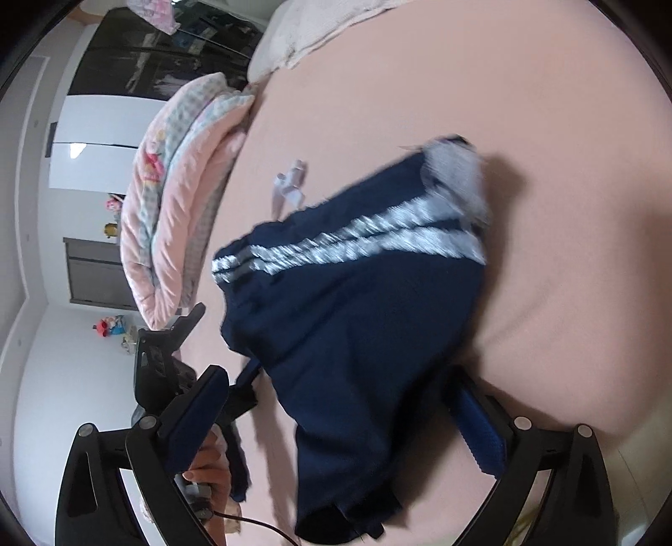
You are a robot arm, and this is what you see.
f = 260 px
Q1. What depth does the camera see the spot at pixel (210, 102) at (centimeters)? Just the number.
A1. 56.0

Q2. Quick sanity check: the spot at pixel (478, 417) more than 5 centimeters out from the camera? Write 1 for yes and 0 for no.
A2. 1

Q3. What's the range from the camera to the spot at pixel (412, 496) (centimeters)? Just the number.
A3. 11.0

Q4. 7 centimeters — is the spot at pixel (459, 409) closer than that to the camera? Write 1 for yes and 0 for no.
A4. 0

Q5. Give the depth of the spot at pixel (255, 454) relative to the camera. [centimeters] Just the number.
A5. 30.4

